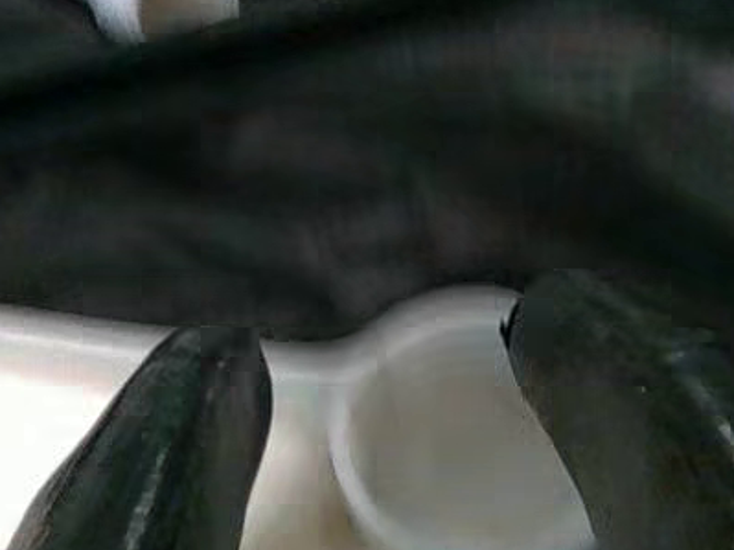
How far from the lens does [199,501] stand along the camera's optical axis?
67 millimetres

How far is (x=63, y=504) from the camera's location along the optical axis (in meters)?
0.064

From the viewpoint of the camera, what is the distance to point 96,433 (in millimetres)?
72

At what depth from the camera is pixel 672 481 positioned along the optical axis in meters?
0.069

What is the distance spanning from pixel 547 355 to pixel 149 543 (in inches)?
2.21

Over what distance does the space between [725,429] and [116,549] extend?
5.2 centimetres

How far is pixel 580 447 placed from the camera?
0.290ft

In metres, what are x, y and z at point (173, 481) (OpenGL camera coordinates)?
(-0.017, -0.018, -0.065)

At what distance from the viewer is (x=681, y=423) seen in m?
0.069

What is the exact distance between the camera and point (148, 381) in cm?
7.8

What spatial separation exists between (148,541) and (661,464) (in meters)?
0.046

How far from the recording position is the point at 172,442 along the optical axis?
0.069 metres

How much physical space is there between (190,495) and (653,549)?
0.044m

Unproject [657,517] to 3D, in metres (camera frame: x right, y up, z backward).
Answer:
(0.027, -0.022, -0.072)

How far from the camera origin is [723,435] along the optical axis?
0.218 feet

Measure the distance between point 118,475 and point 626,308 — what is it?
5.6 cm

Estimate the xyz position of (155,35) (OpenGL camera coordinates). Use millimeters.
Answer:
(-75, 85, -258)
